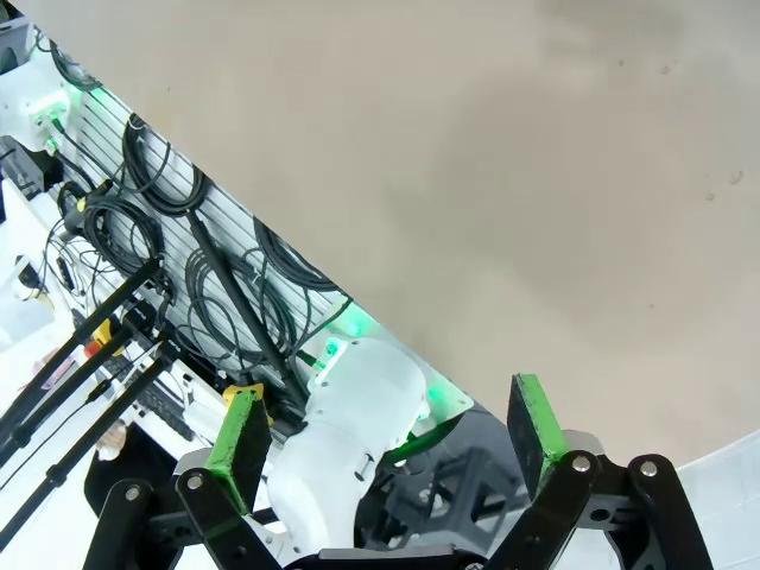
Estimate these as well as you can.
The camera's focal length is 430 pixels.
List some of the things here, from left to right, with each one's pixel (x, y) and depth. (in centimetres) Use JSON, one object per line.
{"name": "black plastic part", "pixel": [21, 406], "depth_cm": 51.3}
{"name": "black plastic part", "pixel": [27, 277], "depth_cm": 88.7}
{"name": "black plastic part", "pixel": [33, 173], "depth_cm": 67.7}
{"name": "black plastic part", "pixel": [65, 274], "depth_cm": 81.3}
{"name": "coiled black cable", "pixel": [71, 71], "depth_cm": 53.5}
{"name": "coiled black cable", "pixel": [100, 211], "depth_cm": 68.7}
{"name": "yellow clamp", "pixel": [102, 334], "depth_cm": 79.2}
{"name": "coiled black cable", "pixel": [135, 164], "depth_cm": 58.6}
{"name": "coiled black cable", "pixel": [272, 309], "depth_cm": 64.9}
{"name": "coiled black cable", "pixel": [289, 263], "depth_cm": 57.3}

